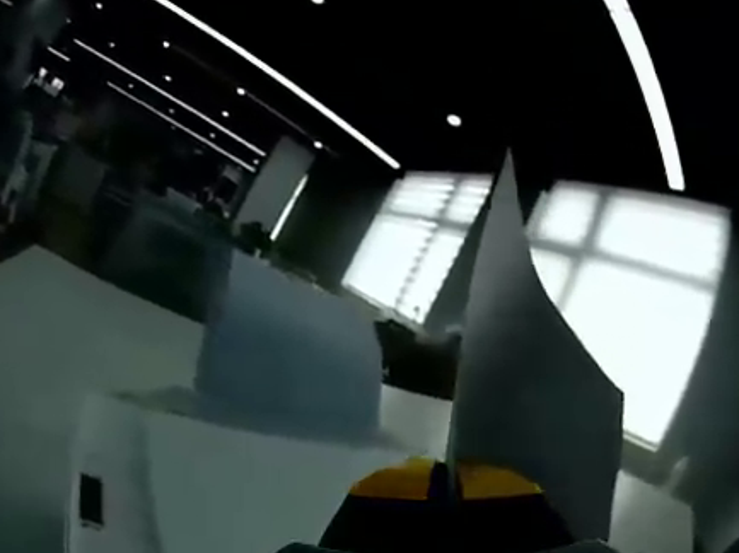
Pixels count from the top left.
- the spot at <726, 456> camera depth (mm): 1133
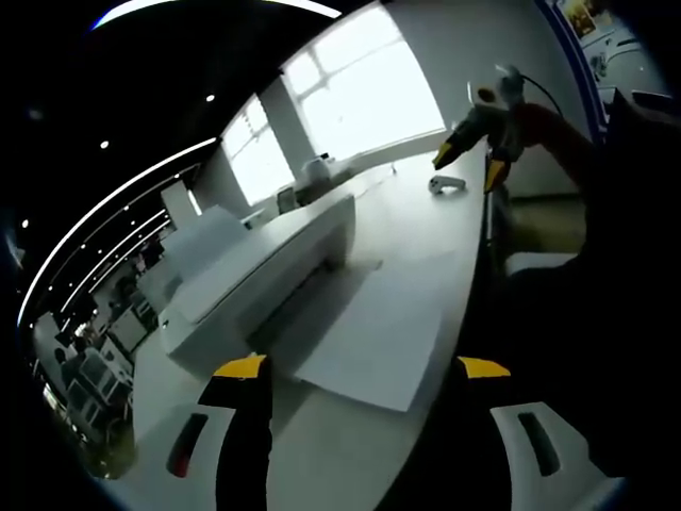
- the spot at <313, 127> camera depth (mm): 2672
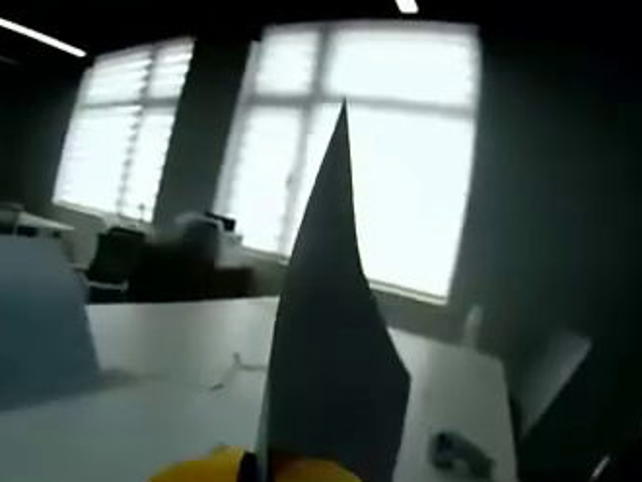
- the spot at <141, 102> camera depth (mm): 3463
